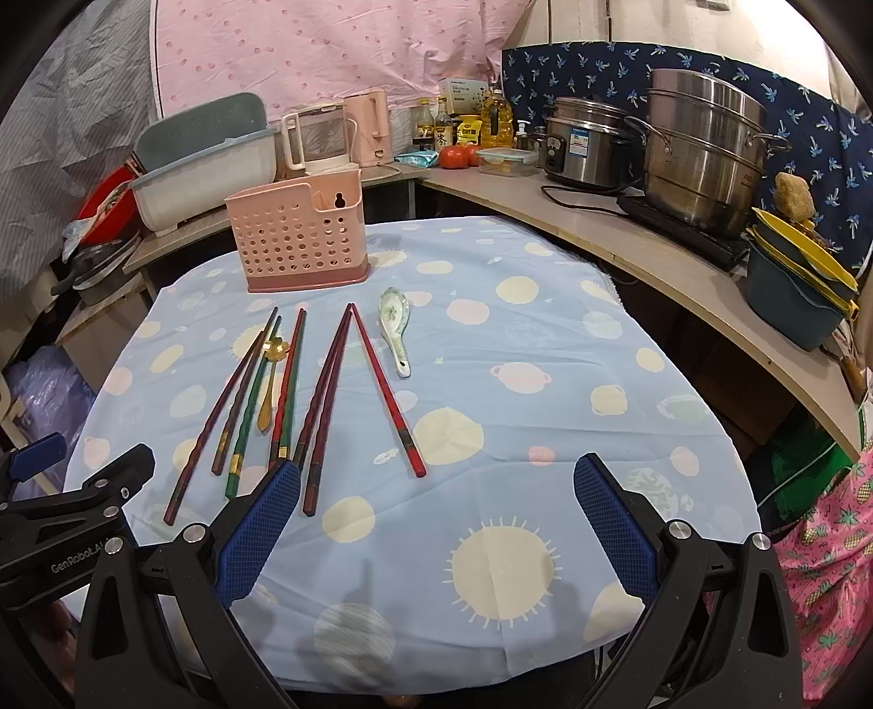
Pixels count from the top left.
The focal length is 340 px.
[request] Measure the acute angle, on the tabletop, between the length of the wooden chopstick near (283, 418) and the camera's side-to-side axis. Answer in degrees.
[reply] 78
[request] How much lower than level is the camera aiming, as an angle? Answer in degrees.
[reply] 40
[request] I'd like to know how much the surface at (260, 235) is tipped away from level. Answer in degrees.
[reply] 90
